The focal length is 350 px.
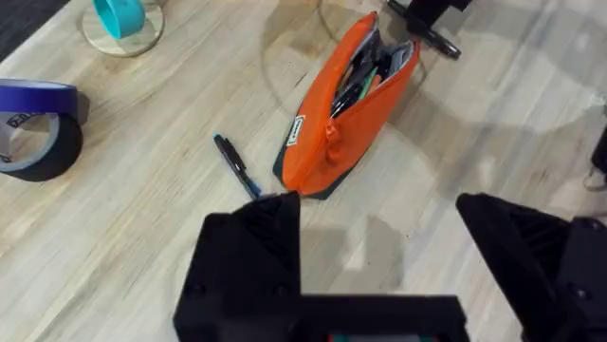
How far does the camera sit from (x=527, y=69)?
1.620 ft

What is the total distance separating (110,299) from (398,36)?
0.494 metres

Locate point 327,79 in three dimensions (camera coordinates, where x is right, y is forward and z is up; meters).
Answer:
(0.028, 0.361, 0.099)

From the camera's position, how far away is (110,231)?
0.397m

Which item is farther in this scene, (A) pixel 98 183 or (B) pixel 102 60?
(B) pixel 102 60

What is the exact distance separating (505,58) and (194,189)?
1.534ft

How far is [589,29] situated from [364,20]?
38.2cm

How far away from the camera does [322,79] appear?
1.215ft

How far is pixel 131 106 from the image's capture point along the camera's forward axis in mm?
435

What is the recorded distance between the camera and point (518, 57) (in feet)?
1.634

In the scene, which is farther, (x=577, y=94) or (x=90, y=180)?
(x=577, y=94)

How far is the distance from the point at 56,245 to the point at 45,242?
0.47 inches

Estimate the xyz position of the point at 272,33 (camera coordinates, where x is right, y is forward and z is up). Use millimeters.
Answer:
(-39, 476, 194)

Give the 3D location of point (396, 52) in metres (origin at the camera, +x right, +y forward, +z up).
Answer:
(0.120, 0.432, 0.152)

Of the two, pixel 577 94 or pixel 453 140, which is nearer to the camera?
pixel 453 140

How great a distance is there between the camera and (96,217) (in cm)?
39.9

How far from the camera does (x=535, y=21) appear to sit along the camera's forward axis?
1.693 feet

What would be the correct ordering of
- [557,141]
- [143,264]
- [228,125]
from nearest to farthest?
[143,264], [228,125], [557,141]

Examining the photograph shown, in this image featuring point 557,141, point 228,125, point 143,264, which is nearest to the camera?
point 143,264

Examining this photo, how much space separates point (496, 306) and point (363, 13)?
0.420 m

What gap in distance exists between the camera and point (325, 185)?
0.392m

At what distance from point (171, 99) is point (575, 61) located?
1.882 feet

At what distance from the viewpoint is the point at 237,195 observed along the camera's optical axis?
0.418 meters
